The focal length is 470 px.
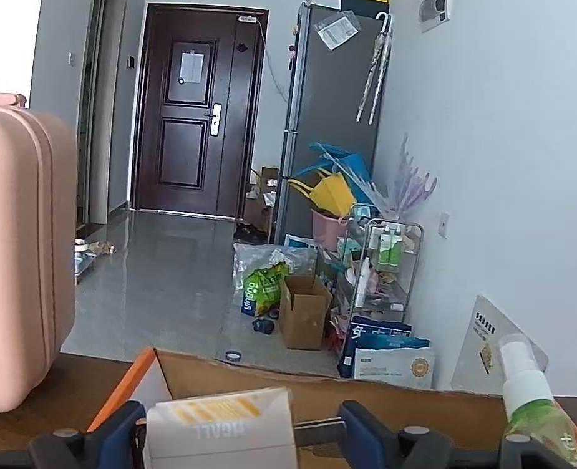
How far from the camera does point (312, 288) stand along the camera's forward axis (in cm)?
233.3

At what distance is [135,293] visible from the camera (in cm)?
258.7

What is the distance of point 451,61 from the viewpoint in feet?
5.818

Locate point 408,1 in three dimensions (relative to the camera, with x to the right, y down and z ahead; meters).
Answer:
(0.703, -1.341, 2.375)

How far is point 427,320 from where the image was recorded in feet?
5.751

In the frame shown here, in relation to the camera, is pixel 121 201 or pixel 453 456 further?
pixel 121 201

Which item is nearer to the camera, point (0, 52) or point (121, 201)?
point (0, 52)

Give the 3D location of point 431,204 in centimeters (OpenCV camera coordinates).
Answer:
(59.7, -13.6, 189.3)

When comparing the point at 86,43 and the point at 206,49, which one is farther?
the point at 206,49

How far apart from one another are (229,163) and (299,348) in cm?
276.4

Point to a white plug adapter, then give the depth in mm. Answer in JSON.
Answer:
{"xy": [221, 448], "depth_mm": 117}

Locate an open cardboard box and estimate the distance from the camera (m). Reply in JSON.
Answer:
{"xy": [309, 380], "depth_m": 0.328}

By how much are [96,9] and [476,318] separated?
338.9cm

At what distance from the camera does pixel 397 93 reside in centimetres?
252.1

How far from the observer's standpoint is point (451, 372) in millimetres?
1462

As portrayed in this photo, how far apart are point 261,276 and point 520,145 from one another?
5.022ft

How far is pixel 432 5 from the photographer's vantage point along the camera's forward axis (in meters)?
1.917

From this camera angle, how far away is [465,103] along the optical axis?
64.44 inches

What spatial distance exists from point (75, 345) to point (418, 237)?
1.571m
